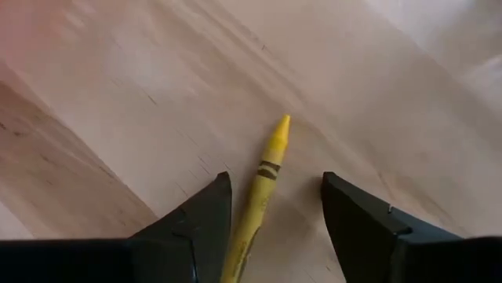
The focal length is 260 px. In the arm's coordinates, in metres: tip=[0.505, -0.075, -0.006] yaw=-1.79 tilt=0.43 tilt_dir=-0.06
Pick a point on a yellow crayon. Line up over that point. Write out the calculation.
Yellow crayon: at (263, 189)
Spot straight below the gripper: (280, 184)
Error right in the image ≈ -0.007 m
Error up in the image ≈ -0.002 m
Image right, in the arm's axes = (cos(yaw), sin(yaw)) = (cos(-1.79), sin(-1.79)) = (-0.217, -0.976)
Image up, in the arm's axes = (-sin(yaw), cos(yaw)) = (0.976, -0.217)
Move = error right × image right + error up × image up = -0.007 × (-0.217, -0.976) + (-0.002) × (0.976, -0.217) = (0.000, 0.007) m
Target = tip + move = (0.505, -0.075) + (0.000, 0.007) = (0.505, -0.068) m
Distance to move = √(0.000² + 0.007²) = 0.007 m
Lined up before the move (within 0.02 m)? 0.007 < 0.02, so yes
